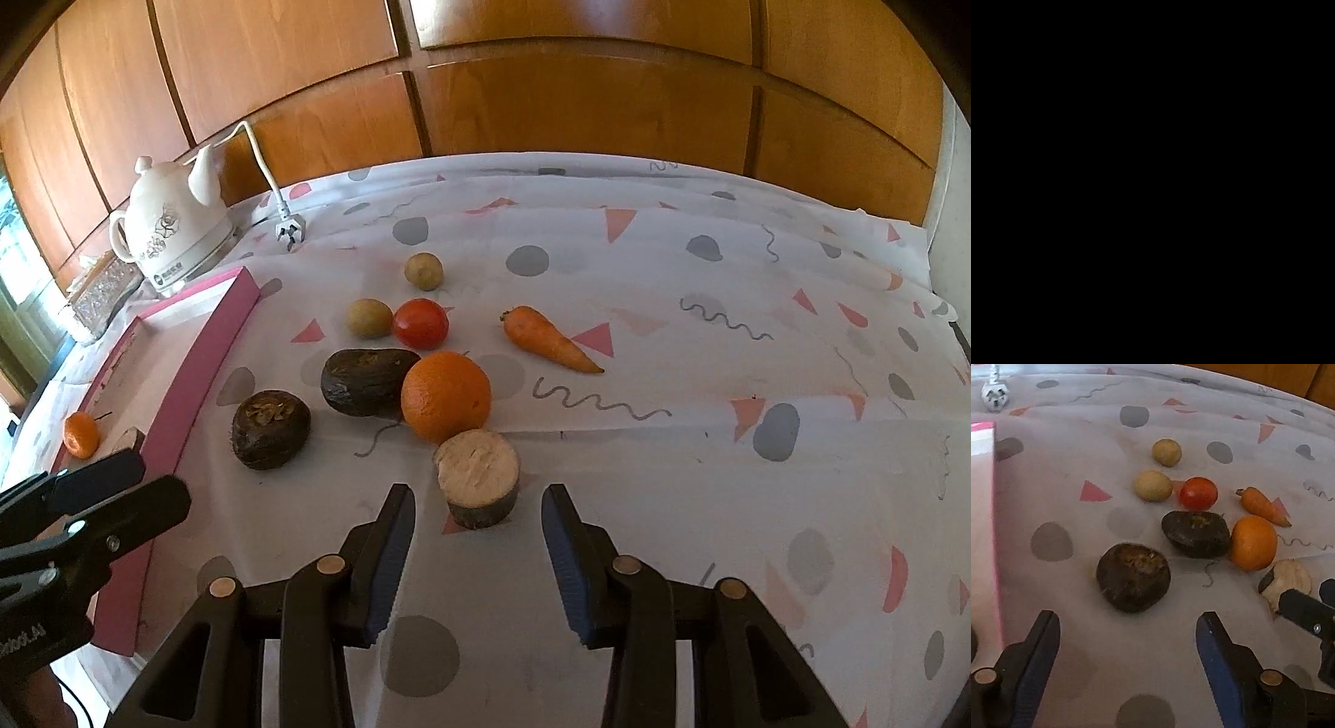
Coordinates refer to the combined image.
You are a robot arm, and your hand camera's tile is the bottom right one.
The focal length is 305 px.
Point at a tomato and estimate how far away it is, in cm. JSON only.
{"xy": [1198, 494], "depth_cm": 23.2}
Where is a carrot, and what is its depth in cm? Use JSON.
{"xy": [1262, 504], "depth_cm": 25.0}
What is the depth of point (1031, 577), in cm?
17.7
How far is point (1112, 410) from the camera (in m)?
0.298
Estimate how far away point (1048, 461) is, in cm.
24.9
